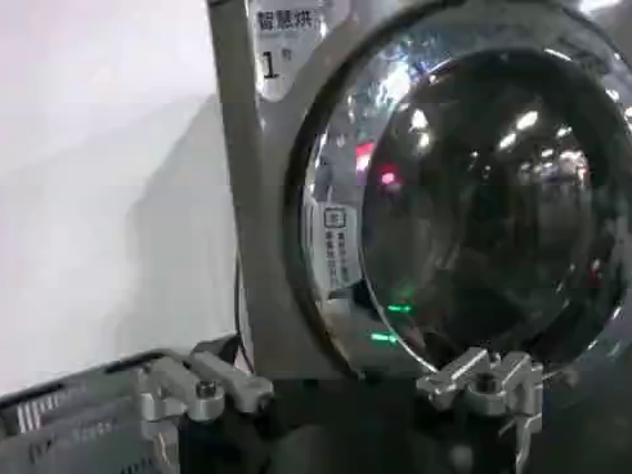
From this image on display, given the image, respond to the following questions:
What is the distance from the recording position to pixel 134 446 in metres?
0.885

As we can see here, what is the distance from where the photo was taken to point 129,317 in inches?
55.64

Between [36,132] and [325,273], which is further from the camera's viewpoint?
[36,132]

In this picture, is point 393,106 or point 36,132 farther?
point 36,132

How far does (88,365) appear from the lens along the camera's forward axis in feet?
4.524

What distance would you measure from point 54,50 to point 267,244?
127.2 centimetres

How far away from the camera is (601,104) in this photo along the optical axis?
621mm

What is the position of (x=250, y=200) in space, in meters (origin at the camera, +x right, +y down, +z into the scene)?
(-0.086, -0.048, 0.558)

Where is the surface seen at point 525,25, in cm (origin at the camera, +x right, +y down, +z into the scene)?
(28.6, -28.8, 57.8)

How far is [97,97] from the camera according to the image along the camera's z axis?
4.573 feet

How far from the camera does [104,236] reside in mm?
1401

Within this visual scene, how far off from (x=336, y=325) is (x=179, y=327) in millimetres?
1043

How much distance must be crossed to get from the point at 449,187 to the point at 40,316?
52.95 inches

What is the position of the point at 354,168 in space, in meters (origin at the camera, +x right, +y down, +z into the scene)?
(0.049, -0.088, 0.548)

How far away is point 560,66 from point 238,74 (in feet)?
1.476

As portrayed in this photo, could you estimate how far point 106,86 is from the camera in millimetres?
1400

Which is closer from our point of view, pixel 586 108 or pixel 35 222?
pixel 586 108

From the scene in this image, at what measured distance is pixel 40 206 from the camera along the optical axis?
4.465 ft

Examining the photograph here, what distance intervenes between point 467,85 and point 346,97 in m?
0.191

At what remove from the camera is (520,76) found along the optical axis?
60.6cm

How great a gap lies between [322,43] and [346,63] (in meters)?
0.040
